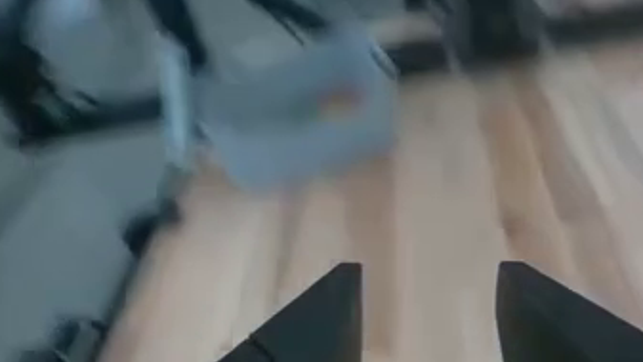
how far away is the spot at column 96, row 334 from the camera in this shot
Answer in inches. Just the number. 20.4
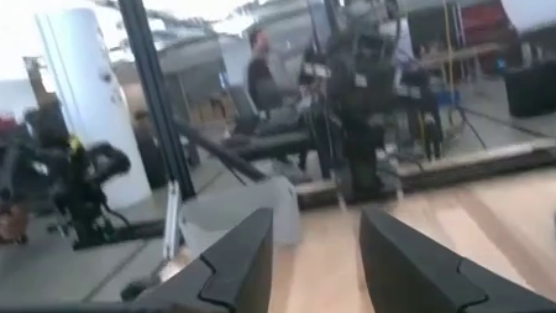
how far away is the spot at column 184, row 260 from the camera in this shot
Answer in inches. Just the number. 27.0
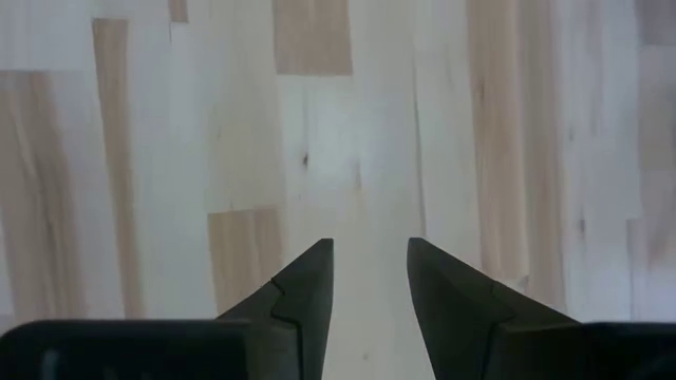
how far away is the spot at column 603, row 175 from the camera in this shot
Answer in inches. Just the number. 11.0
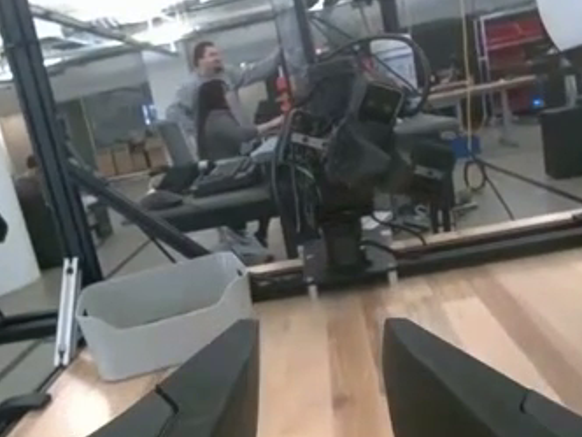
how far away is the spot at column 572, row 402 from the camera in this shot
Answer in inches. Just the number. 16.8
